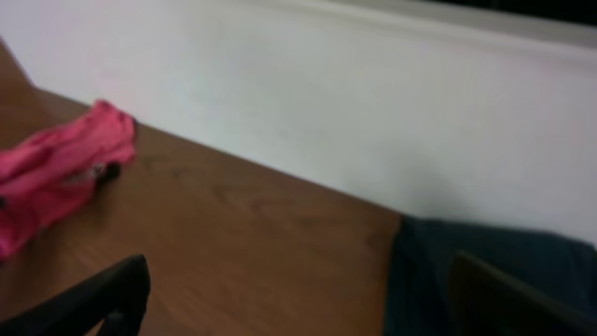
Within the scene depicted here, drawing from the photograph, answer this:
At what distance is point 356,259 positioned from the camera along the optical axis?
55.2 cm

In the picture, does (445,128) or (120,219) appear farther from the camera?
(120,219)

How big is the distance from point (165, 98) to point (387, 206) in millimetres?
545

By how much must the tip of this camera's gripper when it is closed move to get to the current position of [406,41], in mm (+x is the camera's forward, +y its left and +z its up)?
(310, -149, 203)

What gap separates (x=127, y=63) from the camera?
65.7 centimetres

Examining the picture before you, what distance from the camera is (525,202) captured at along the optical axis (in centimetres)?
48.9

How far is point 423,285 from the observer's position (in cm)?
45.7

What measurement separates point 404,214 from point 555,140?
283 mm

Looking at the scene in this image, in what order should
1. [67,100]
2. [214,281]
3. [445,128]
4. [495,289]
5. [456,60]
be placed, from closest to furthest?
[495,289]
[456,60]
[445,128]
[214,281]
[67,100]

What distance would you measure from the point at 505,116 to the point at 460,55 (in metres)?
0.109

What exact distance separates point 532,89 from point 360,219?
0.353m

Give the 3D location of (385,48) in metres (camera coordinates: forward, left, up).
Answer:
(0.421, -0.126, 0.166)

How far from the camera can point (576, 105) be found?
37.4cm

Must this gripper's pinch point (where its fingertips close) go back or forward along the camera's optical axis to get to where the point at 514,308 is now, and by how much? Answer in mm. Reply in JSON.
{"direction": "back", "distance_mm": 28}

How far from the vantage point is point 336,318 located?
481 mm

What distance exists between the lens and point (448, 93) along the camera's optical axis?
0.427 meters

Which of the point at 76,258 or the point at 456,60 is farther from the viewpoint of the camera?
the point at 76,258

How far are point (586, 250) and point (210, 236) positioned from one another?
1.998 feet

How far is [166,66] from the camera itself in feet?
2.016

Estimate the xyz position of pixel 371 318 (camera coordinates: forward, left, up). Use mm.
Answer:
(482, -122, -243)

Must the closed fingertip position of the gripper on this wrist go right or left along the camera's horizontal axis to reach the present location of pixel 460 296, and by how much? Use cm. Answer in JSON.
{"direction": "right", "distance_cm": 4.8}

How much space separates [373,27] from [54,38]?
741 millimetres

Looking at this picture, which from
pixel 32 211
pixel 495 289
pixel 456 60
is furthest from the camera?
pixel 32 211

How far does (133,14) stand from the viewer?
1.833 feet

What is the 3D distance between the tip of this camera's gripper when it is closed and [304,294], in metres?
0.449

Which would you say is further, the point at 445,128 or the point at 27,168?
the point at 27,168

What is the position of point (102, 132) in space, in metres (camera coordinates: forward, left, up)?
(0.737, 0.475, 0.085)
